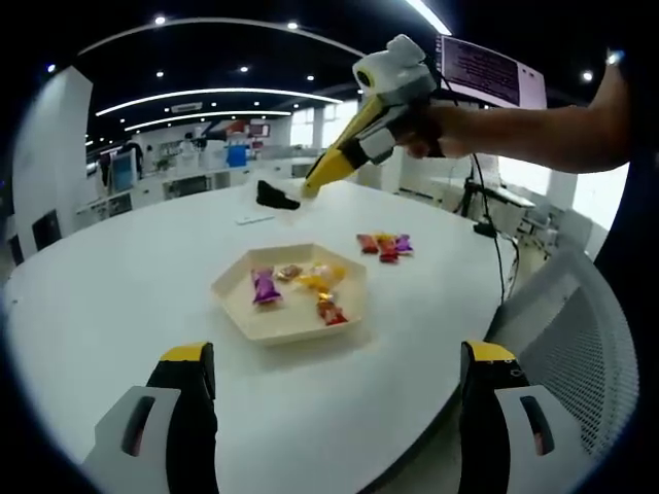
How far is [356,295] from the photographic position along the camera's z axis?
29.6 cm

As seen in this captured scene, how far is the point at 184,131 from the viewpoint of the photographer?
4605mm

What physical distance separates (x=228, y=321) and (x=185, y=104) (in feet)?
22.054

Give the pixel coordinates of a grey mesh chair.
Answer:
(578, 328)

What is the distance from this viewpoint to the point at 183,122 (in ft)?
14.587

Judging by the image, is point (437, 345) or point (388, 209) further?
point (388, 209)

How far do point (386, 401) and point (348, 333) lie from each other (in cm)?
9.7

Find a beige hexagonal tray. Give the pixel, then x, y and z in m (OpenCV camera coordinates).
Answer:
[256,321], at (-0.096, 0.085, 0.241)

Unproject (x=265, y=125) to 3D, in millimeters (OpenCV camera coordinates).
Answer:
(-1855, -3280, 4755)

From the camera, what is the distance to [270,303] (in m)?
0.275

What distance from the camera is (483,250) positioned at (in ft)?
1.607

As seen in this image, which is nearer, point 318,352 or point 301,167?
point 318,352

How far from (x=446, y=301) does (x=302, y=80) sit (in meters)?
5.798

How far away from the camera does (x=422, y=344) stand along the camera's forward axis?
23.0 centimetres

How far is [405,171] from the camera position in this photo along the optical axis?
466.2 cm

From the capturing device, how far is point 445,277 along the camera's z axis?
36.9 centimetres

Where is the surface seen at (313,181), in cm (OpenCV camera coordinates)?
(-2.3, -6.9, 20.9)

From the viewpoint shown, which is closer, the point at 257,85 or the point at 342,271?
the point at 342,271
